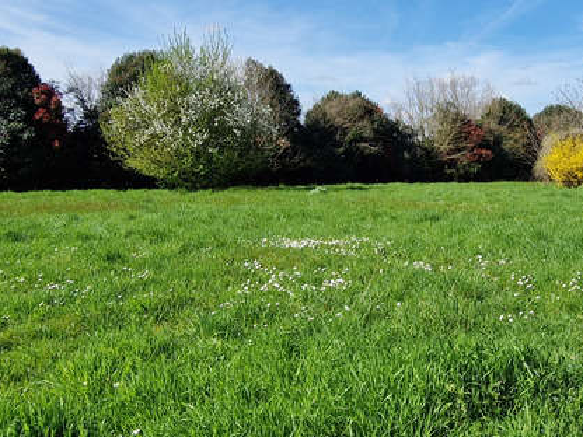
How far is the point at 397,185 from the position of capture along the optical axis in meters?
22.6

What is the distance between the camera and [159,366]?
3.59 m

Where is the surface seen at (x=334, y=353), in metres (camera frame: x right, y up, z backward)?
(0.34, -0.99, -3.43)

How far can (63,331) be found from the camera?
4759 mm

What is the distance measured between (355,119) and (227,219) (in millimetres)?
21652

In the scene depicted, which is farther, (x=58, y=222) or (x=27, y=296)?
(x=58, y=222)

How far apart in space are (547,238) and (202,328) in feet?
18.3

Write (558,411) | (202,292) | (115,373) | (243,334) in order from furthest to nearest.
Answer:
(202,292), (243,334), (115,373), (558,411)

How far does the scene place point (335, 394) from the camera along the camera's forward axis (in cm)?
285

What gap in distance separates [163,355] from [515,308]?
10.8 feet

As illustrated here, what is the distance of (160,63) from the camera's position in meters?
20.9

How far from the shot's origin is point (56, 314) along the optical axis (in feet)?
17.0

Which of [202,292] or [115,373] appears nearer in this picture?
[115,373]

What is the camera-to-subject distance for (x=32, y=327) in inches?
192

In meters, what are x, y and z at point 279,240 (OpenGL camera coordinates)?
(-0.14, -0.35, -7.99)

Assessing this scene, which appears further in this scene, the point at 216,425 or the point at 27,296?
the point at 27,296

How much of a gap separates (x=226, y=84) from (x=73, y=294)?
17.1 m

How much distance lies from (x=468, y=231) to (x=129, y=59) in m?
24.5

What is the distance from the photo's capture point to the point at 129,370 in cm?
365

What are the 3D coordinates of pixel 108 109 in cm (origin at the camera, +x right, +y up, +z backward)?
(-938, 585, -2565)

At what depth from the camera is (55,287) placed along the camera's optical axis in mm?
5882

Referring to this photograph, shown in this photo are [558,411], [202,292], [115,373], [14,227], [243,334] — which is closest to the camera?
[558,411]

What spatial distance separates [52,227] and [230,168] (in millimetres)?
11961
